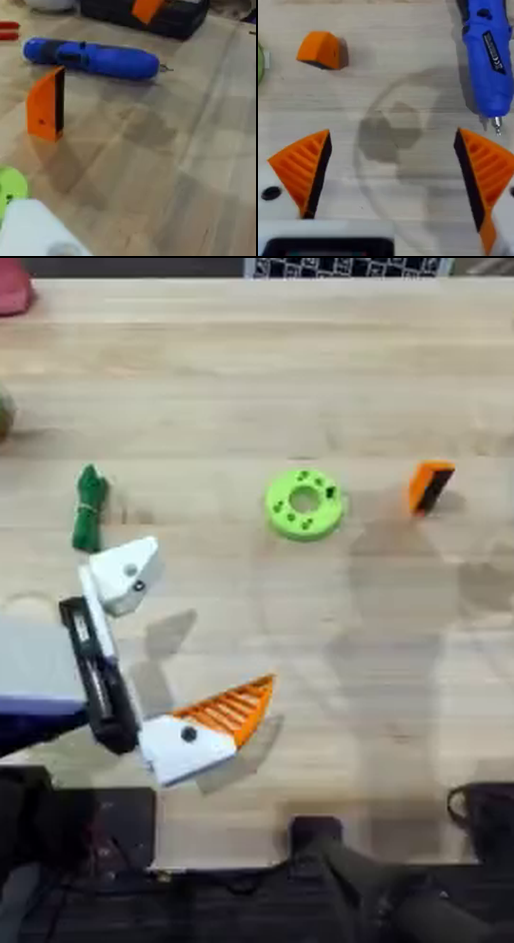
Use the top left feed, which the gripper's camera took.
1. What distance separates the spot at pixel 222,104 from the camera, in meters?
Along the camera's viewing axis, the spot at pixel 222,104 is 0.61 meters out.
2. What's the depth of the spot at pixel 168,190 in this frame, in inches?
The spot at pixel 168,190 has a depth from the camera of 17 inches.
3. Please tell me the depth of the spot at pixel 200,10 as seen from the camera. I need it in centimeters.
The camera sees the spot at pixel 200,10 at a depth of 83 centimeters.
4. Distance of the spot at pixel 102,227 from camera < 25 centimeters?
No
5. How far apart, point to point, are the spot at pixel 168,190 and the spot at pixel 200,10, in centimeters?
The actual distance between the spot at pixel 168,190 and the spot at pixel 200,10 is close to 51 centimeters.
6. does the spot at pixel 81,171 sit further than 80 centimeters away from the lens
No
